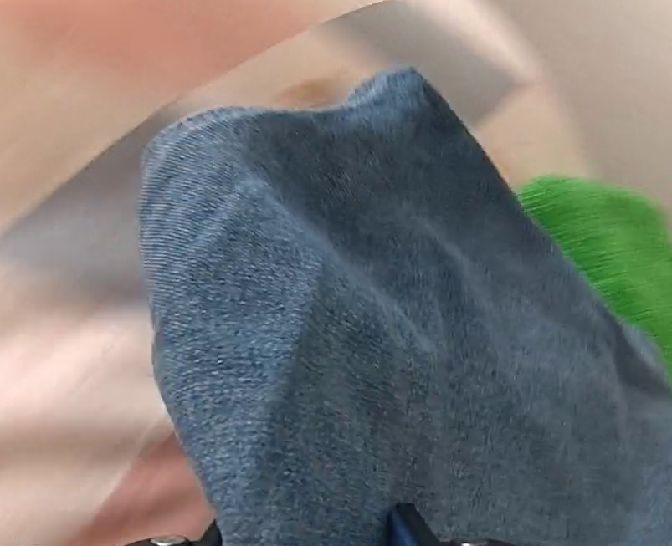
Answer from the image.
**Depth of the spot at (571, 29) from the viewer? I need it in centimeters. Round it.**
138

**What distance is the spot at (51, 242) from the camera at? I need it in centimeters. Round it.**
25

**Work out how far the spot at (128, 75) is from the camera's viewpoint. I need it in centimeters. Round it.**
30

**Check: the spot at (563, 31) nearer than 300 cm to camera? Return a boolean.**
True

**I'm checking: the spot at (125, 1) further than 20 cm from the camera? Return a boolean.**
True

